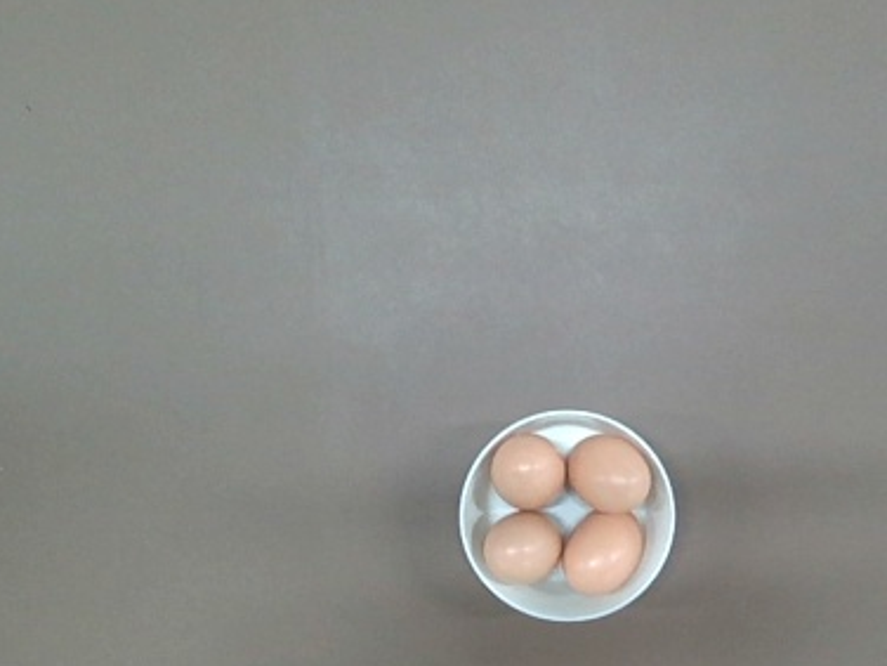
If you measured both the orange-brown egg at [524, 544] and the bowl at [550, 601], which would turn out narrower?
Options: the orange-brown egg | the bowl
the orange-brown egg
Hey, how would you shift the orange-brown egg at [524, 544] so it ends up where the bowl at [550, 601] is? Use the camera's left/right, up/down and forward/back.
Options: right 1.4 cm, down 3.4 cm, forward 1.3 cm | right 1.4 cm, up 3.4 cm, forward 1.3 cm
right 1.4 cm, down 3.4 cm, forward 1.3 cm
